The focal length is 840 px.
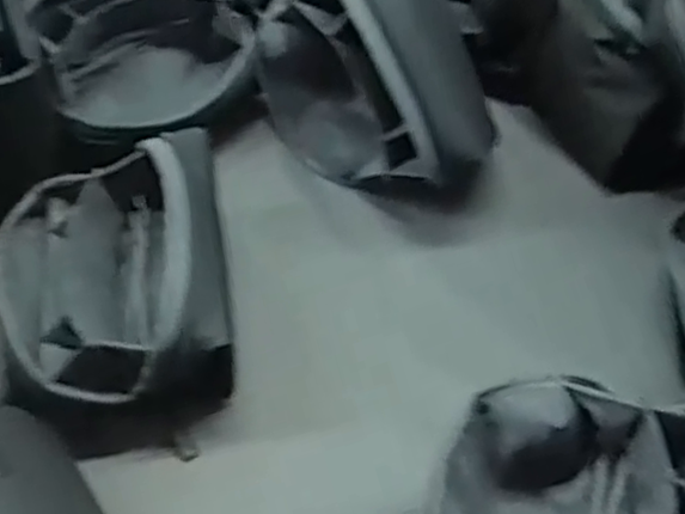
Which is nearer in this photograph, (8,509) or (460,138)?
(8,509)

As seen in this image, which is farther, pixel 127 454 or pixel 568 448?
pixel 127 454

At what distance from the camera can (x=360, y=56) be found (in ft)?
1.809

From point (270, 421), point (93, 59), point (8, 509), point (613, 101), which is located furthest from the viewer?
point (93, 59)

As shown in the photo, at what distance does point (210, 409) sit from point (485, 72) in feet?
1.130

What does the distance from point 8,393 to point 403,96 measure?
0.304 metres

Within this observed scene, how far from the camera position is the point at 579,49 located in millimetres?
598

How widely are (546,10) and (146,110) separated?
312mm

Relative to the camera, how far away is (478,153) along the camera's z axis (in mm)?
571

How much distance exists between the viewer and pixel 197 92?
635 millimetres

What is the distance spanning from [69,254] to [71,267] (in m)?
0.010

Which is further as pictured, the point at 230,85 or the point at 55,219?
the point at 230,85

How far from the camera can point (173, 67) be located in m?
0.661

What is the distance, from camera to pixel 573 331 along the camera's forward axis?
583mm

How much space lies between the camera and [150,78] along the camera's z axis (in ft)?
2.156

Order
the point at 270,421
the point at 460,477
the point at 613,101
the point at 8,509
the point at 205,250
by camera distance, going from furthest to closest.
the point at 613,101 → the point at 270,421 → the point at 205,250 → the point at 460,477 → the point at 8,509

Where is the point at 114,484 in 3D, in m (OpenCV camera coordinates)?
(-0.138, 0.138, 0.501)

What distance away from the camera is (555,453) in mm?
460

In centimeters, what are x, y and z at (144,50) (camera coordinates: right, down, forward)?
(-16.3, -17.0, 67.4)

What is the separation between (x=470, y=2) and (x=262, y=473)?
0.385 metres

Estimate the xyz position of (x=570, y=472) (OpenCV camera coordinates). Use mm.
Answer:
(123, 117, 467)

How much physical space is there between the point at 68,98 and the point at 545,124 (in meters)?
0.370

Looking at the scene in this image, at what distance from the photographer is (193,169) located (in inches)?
20.43
